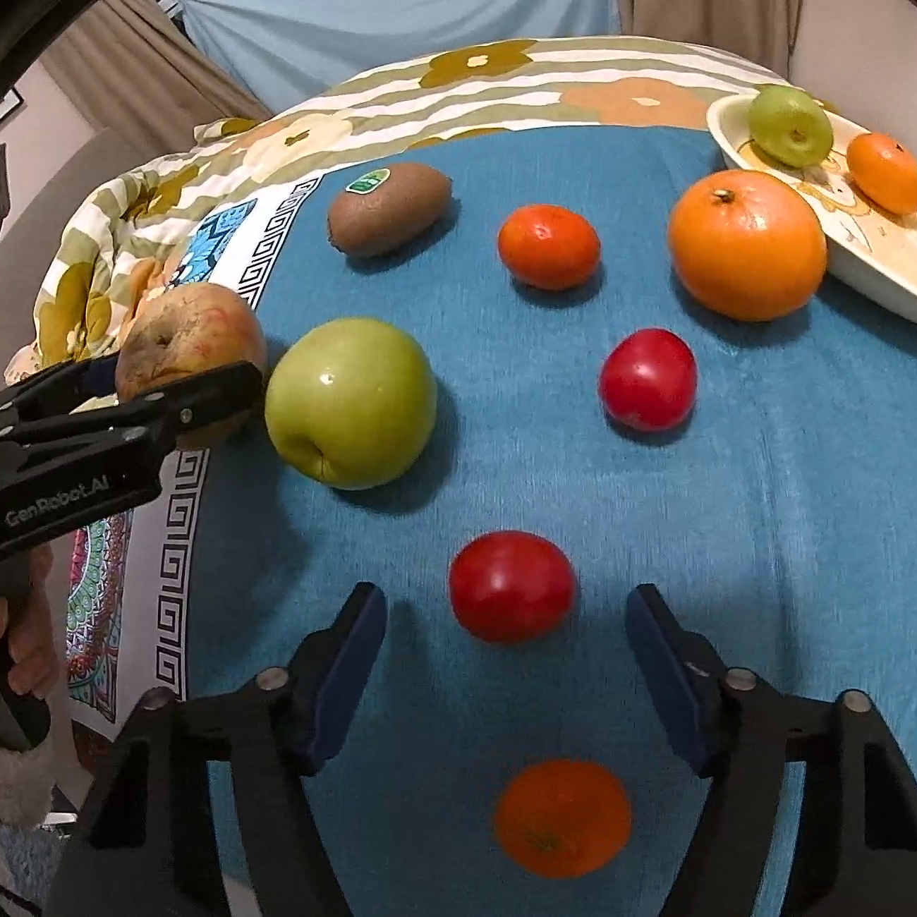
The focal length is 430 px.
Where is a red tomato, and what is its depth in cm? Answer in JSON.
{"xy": [511, 585], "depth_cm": 10.4}
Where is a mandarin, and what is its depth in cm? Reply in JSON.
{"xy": [561, 817], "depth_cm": 8.1}
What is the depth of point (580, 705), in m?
0.11
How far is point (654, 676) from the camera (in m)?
0.09
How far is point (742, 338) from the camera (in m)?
0.14
